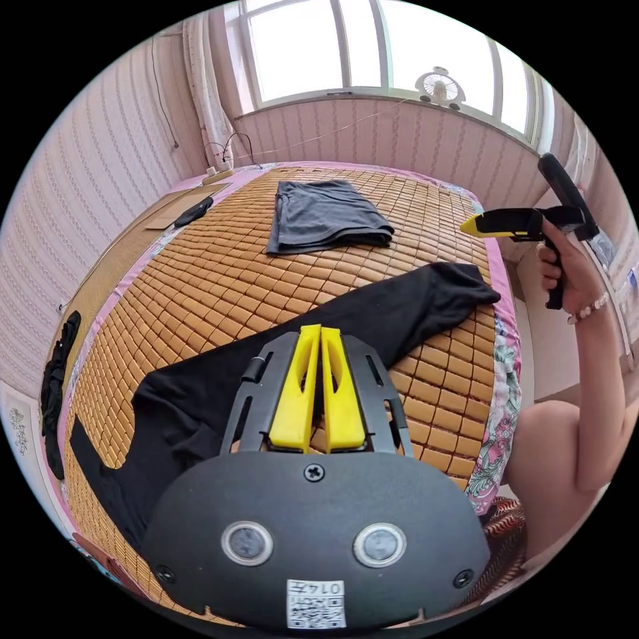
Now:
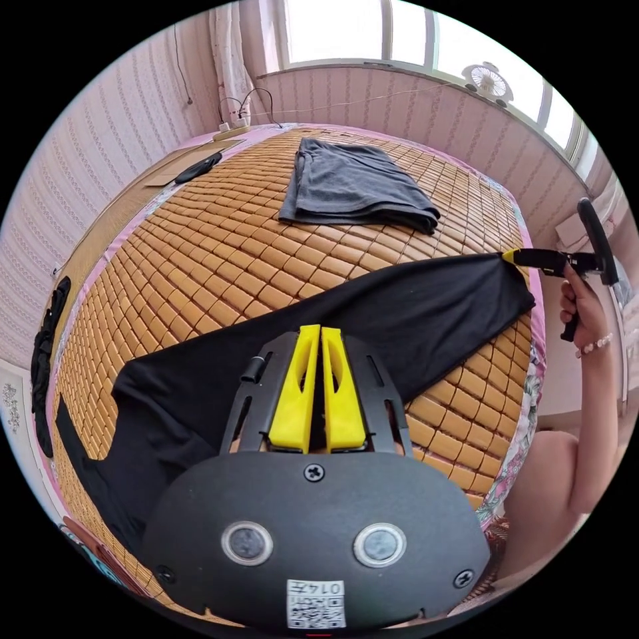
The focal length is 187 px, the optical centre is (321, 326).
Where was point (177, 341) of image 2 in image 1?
[195, 352]
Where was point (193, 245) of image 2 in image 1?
[200, 279]
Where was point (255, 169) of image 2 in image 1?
[243, 212]
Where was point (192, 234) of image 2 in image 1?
[198, 270]
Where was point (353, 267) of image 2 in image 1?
[324, 282]
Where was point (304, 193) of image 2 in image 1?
[284, 230]
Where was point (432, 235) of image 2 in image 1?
[389, 247]
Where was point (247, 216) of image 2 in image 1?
[241, 253]
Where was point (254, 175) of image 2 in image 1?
[243, 217]
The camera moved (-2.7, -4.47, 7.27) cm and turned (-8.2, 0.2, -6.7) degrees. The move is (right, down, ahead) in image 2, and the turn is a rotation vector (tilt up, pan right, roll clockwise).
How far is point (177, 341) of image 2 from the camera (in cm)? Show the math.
Same point in image 1: (195, 352)
Lens distortion: too large to triangulate
Depth ≈ 22.0 cm
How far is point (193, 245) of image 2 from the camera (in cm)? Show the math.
Same point in image 1: (200, 279)
Lens distortion: too large to triangulate
Depth ≈ 28.8 cm
